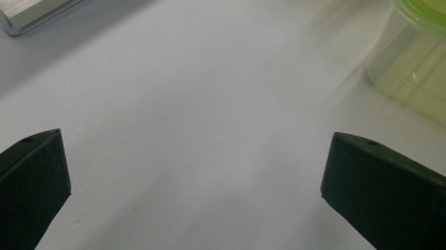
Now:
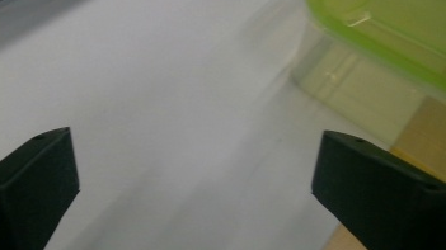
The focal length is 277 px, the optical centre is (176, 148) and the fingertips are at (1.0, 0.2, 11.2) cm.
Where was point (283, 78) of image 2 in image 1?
[355, 78]
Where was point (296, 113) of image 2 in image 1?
[372, 115]
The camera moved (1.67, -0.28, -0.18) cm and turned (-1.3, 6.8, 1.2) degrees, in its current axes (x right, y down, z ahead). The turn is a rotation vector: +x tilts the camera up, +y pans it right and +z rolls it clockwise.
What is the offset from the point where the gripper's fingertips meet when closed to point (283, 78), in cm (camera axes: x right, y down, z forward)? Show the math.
Same point in image 1: (355, 78)
Lens distortion: small
Corrected for the turn = (355, 78) rotated by (1.3, -6.8, -1.2) degrees = (311, 73)
Parallax in x = 311 - 283 = 28 px
Pixels from centre = 311 - 176 = 135 px
Depth = (focal length * move right - pixels from centre * move ahead) / parallax = (277 * 1.67 - 135 * (-0.18)) / 28 = (462.59 - (-24.3)) / 28 = 486.89 / 28 = 17.4 cm
Right of the camera = (x - centre x) * depth / focal length = (283 - 176) * 17.4 / 277 = 6.7 cm
Down from the camera = (y - centre y) * depth / focal length = (78 - 148) * 17.4 / 277 = -4.4 cm
Offset = (right, down, depth) - fingertips = (6.7, -4.4, 17.4) - (1.0, 0.2, 11.2) = (5.7, -4.6, 6.2) cm
Would closing now pinch that exact spot? no
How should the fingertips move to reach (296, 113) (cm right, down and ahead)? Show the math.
Same point in image 1: (372, 115)
Lens distortion: small
Corrected for the turn = (372, 115) rotated by (1.3, -6.8, -1.2) degrees = (326, 108)
Parallax in x = 326 - 296 = 30 px
Pixels from centre = 326 - 176 = 150 px
Depth = (focal length * move right - pixels from centre * move ahead) / parallax = (277 * 1.67 - 150 * (-0.18)) / 30 = (462.59 - (-27)) / 30 = 489.59 / 30 = 16.3 cm
Right of the camera = (x - centre x) * depth / focal length = (296 - 176) * 16.3 / 277 = 7.1 cm
Down from the camera = (y - centre y) * depth / focal length = (113 - 148) * 16.3 / 277 = -2.1 cm
Offset = (right, down, depth) - fingertips = (7.1, -2.1, 16.3) - (1.0, 0.2, 11.2) = (6.1, -2.3, 5.1) cm
Would closing now pinch that exact spot? no
